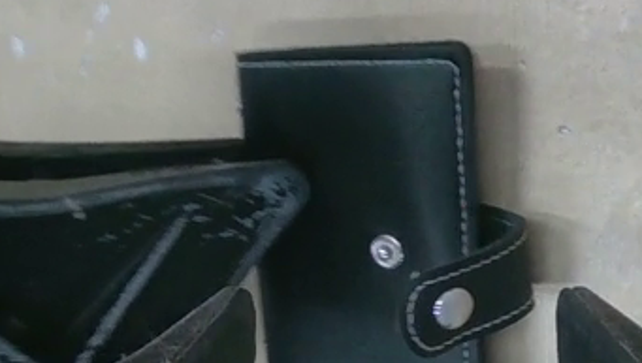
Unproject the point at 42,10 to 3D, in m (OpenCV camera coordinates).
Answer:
(-0.100, -0.062, 0.314)

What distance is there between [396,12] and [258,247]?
7.2 cm

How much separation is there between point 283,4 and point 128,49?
0.235ft

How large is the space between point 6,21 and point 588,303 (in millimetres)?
272

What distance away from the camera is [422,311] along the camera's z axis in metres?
0.178

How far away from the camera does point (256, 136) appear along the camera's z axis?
0.747ft

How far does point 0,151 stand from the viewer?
21.7cm

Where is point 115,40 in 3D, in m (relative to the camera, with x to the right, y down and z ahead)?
(-0.069, -0.048, 0.291)

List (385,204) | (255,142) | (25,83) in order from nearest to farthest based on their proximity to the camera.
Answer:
(385,204) < (255,142) < (25,83)

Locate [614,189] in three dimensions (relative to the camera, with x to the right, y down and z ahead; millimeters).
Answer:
(69, 2, 186)

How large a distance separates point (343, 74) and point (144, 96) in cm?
10.4

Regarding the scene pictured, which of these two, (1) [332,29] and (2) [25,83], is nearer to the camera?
(1) [332,29]

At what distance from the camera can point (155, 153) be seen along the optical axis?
230 mm

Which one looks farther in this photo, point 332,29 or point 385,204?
point 332,29

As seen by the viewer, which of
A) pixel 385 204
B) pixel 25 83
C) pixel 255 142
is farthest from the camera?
pixel 25 83

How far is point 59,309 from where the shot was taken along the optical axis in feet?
0.634

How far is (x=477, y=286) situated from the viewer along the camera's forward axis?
18.3 cm

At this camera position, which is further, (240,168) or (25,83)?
(25,83)

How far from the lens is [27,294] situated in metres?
0.189

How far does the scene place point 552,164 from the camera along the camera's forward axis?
195mm

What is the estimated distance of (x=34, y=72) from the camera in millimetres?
325

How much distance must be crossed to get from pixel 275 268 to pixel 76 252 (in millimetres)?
62

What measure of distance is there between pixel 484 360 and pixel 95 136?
169 millimetres
